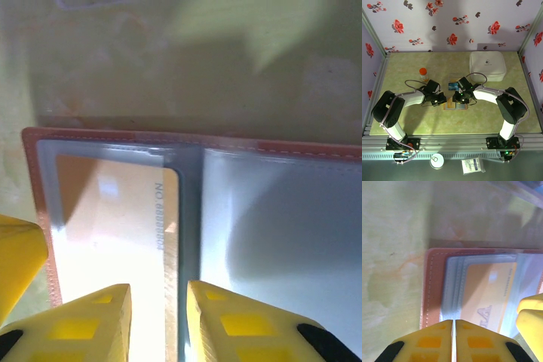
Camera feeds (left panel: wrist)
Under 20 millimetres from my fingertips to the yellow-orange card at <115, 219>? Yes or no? No
